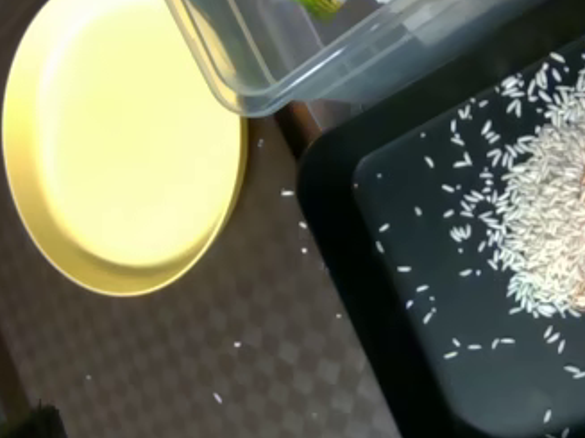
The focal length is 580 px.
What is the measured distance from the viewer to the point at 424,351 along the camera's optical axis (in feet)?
0.912

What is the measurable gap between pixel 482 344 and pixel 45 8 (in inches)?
12.37

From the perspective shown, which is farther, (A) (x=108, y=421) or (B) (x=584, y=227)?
(A) (x=108, y=421)

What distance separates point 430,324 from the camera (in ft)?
0.907

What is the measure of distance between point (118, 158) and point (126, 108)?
0.031 m

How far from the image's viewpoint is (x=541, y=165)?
9.66 inches

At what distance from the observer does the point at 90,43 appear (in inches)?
14.58

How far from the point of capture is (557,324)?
246 millimetres

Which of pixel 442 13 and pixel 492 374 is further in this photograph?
pixel 492 374

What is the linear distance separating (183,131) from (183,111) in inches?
0.43

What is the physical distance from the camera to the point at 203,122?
0.334 m

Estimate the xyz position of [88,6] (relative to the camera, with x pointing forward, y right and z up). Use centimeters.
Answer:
(36.0, -11.9, 12.5)

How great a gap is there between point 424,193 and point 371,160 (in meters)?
0.032

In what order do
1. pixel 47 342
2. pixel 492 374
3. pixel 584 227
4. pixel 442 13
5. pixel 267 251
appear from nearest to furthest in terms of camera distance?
pixel 442 13
pixel 584 227
pixel 492 374
pixel 267 251
pixel 47 342

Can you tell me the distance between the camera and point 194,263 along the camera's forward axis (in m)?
0.330

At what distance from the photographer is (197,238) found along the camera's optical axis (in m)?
0.341

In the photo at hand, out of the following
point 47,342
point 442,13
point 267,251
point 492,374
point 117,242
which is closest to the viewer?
point 442,13

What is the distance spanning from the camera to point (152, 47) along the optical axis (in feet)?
1.140

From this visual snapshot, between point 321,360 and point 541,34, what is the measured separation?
0.190m

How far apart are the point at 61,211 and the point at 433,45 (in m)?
0.265

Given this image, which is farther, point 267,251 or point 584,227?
point 267,251

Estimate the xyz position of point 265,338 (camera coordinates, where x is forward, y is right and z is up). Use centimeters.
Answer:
(32.5, -1.4, -6.7)

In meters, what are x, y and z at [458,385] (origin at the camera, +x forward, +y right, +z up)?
(0.271, 0.081, -0.080)
